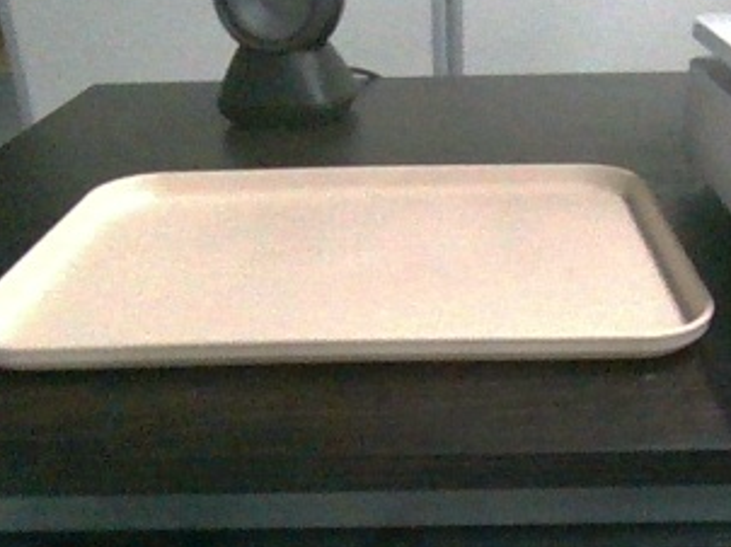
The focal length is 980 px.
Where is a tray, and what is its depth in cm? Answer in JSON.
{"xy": [407, 260], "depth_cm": 46.9}
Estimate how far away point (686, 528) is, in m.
0.35
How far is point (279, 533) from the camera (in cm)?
33.7
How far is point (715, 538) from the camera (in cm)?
34.3
